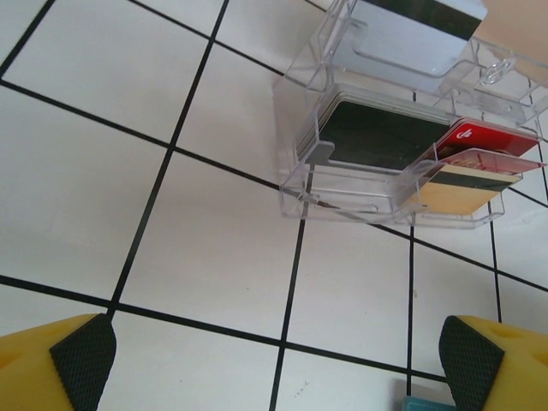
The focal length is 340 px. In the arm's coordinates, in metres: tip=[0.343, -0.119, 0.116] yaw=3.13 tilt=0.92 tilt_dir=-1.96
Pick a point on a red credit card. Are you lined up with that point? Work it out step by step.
Red credit card: pixel (478, 158)
Where the gripper would land if lowered straight down: (190, 335)
Gap right in the picture ≈ 0.179 m
Gap up in the picture ≈ 0.117 m
Picture right, in the arm's axes = (cos(yaw), sin(yaw)) = (cos(3.13), sin(3.13)) = (-1.000, 0.012)
Picture up, in the arm's axes = (-sin(yaw), cos(yaw)) = (-0.012, -1.000)
Move = gap right * picture right + gap up * picture up = 0.179 * (-1.000, 0.012) + 0.117 * (-0.012, -1.000) = (-0.180, -0.115) m
Goal = tip + move = (0.343, -0.119) + (-0.180, -0.115) = (0.163, -0.234) m
Length of the move = sqrt((-0.180)^2 + (-0.115)^2) = 0.214 m
Lined up (within 0.02 m)? 0.214 >= 0.02, so no
